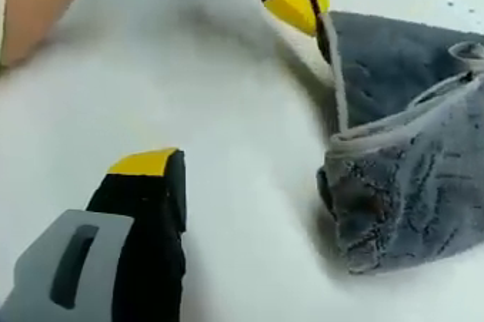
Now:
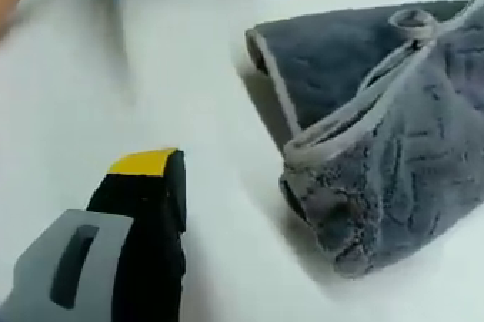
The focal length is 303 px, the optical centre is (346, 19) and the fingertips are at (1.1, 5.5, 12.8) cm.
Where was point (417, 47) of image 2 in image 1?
[470, 78]
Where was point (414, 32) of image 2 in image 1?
[470, 63]
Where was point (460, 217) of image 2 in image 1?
[476, 242]
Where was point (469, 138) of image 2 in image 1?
out of view
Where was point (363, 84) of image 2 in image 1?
[412, 102]
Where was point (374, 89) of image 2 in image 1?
[422, 107]
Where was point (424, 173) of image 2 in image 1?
[450, 190]
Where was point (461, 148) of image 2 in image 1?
out of view
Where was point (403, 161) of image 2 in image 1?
[432, 175]
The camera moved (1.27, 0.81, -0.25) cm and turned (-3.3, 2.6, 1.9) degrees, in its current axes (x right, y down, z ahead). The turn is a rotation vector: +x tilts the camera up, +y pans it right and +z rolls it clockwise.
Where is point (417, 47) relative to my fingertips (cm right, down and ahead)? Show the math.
In image 1: (470, 78)
Lens distortion: too large to triangulate
Estimated depth ≈ 19.4 cm
Right of the camera ≈ 4.7 cm
Down from the camera ≈ 1.8 cm
From the fingertips = (right, down, depth) − fingertips = (4.7, 1.8, 19.4) − (1.1, 5.5, 12.8) = (3.6, -3.7, 6.6) cm
Would closing now pinch that exact spot? no
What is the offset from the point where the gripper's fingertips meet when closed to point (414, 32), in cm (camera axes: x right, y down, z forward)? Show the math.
In image 1: (470, 63)
Lens distortion: too large to triangulate
Estimated depth ≈ 20.3 cm
Right of the camera ≈ 4.7 cm
Down from the camera ≈ 0.8 cm
From the fingertips = (right, down, depth) − fingertips = (4.7, 0.8, 20.3) − (1.1, 5.5, 12.8) = (3.6, -4.7, 7.5) cm
Would closing now pinch that exact spot? no
